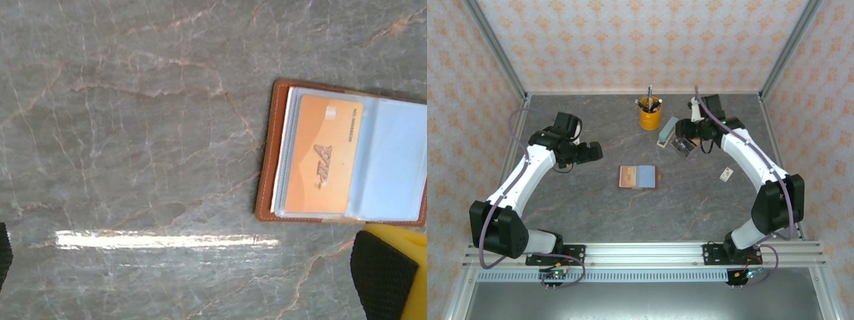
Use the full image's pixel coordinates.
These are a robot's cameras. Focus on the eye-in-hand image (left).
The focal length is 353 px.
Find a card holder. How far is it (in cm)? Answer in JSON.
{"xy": [351, 157], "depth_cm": 26.6}
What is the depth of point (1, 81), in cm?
21.1
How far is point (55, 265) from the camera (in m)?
0.23
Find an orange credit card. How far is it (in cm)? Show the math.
Pixel: (321, 155)
Edge pixels: (315, 211), (332, 99)
Apparent size = √((332 − 315)² + (211 − 99)²) = 113 px
Physical size ≈ 8.5 cm
Depth = focal length × physical size ÷ apparent size = 353 × 8.5 ÷ 113 = 26.6 cm
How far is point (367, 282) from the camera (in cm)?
8.6
